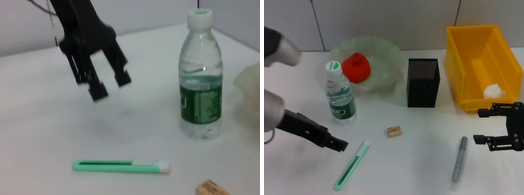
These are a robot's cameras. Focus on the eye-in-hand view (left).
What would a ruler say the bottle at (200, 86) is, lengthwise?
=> 18.0 cm
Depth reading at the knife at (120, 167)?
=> 42.9 cm
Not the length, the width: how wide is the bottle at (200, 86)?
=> 5.8 cm
